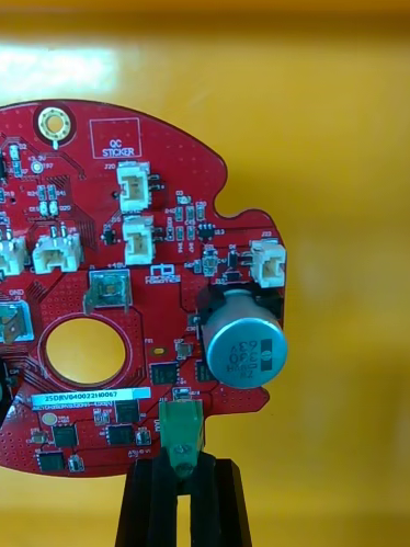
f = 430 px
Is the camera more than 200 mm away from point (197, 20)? no
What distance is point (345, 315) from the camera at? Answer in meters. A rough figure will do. 0.18 m
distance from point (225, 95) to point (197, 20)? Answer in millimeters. 26 mm
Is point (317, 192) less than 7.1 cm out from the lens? no
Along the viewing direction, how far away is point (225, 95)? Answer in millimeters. 154 mm
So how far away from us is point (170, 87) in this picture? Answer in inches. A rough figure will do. 6 in
